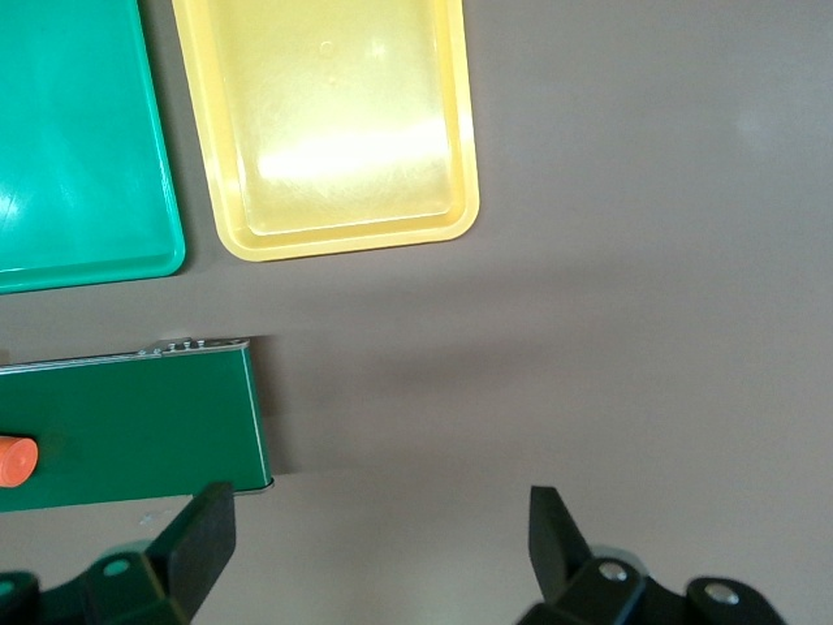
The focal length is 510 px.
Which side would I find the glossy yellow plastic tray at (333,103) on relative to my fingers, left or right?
The answer is left.
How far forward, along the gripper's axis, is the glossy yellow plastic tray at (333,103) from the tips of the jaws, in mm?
371 millimeters forward.
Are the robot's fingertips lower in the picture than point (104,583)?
No.
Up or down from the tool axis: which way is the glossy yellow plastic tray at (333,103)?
The gripper should go up.
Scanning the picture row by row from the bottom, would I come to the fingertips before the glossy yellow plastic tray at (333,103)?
Yes.
